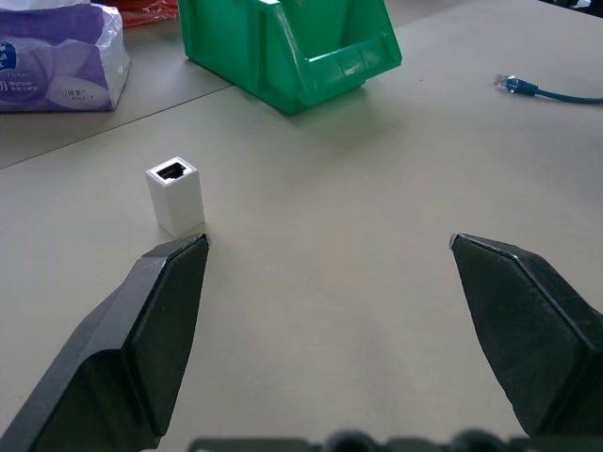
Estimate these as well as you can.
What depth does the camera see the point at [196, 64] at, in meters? 0.349 meters.
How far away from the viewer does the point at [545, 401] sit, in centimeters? 6.6 centimeters.
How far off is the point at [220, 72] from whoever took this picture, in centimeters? 32.3 centimeters.
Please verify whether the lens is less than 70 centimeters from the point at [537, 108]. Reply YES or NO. YES.
